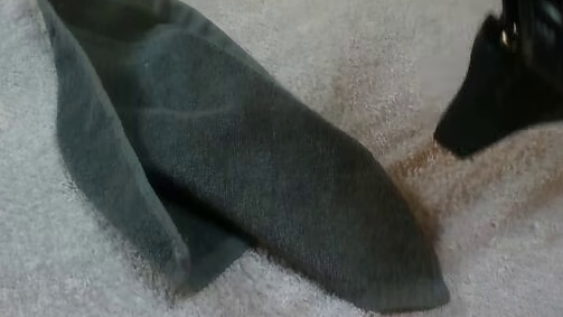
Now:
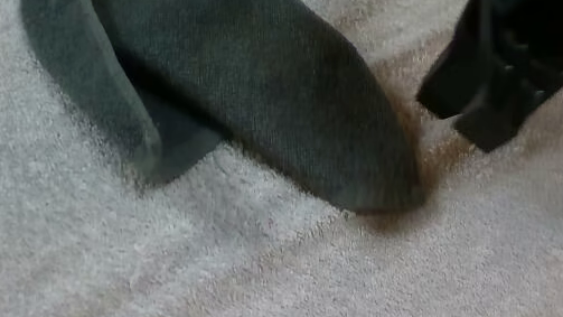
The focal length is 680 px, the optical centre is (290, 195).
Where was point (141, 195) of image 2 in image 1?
[172, 305]
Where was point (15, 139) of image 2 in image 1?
[52, 257]
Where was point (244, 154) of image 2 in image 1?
[269, 259]
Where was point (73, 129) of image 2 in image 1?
[106, 244]
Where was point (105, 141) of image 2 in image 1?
[137, 255]
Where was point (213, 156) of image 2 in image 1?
[239, 263]
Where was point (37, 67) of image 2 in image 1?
[72, 188]
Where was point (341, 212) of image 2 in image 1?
[367, 313]
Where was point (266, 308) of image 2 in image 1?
out of view
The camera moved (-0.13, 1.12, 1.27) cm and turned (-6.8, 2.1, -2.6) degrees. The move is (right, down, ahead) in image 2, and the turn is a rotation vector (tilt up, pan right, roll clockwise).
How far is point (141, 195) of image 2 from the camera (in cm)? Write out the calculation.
In image 1: (172, 305)
Lens distortion: small
With the camera's turn undone = (172, 305) rotated by (6.8, -2.1, 2.6) degrees = (145, 218)
Shift in y = 218 - 195 = 23 px
Pixels from centre = 218 - 195 = 23 px
Depth = (focal length * move down - pixels from centre * move ahead) / shift = (680 * 1.12 - 23 * 1.27) / 23 = (761.6 - 29.21) / 23 = 732.39 / 23 = 31.8 cm
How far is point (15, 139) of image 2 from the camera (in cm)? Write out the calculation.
In image 1: (52, 257)
Lens distortion: small
With the camera's turn undone = (52, 257) rotated by (6.8, -2.1, 2.6) degrees = (24, 165)
Shift in y = 165 - 139 = 26 px
Pixels from centre = 165 - 195 = -30 px
Depth = (focal length * move down - pixels from centre * move ahead) / shift = (680 * 1.12 - (-30) * 1.27) / 26 = (761.6 - (-38.1)) / 26 = 799.7 / 26 = 30.8 cm
